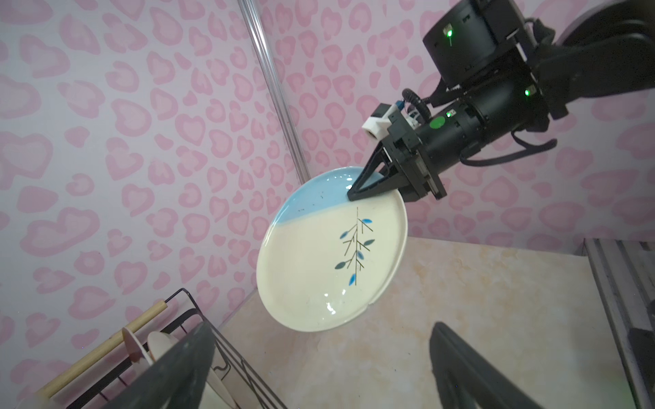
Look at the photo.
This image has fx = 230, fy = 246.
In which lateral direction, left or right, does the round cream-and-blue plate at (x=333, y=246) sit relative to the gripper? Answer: right
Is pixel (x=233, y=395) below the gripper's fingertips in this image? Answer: Yes.
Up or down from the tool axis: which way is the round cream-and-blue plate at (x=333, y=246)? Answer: Down.
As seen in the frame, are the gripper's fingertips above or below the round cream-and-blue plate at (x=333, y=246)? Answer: Below.
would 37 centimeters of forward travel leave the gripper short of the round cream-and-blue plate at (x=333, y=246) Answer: No.
